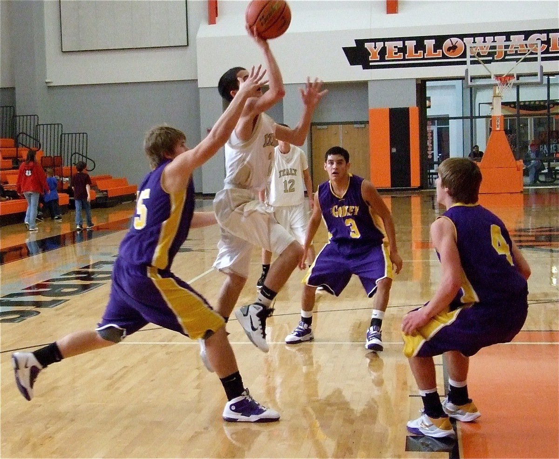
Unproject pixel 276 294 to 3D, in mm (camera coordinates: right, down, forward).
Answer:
(-21, 389, 4332)

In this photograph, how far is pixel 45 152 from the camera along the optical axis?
21.8 metres

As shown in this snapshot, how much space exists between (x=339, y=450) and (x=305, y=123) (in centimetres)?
213

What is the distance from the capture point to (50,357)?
11.7 feet

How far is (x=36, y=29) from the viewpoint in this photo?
2178 centimetres

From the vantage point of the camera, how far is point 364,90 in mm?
21547

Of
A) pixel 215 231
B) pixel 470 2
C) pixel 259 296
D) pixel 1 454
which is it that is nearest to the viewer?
pixel 1 454

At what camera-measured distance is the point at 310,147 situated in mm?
22062

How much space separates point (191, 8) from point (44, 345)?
18.0 metres

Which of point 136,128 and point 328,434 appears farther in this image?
point 136,128

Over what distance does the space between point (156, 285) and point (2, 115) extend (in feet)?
65.7

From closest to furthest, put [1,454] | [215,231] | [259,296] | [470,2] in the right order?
[1,454] < [259,296] < [215,231] < [470,2]

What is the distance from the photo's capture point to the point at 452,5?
20.4 meters

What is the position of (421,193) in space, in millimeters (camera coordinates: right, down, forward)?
(4075, -1037, 20625)

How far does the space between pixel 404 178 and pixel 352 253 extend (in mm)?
16770

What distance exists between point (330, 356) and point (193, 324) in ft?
5.21

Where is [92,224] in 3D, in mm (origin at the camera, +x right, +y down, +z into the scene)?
(-3746, -108, 14414)

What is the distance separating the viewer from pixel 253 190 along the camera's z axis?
4391 millimetres

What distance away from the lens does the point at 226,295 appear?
4406 millimetres

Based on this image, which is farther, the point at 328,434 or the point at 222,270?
the point at 222,270

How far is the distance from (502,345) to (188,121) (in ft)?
60.0

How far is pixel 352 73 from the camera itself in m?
20.9
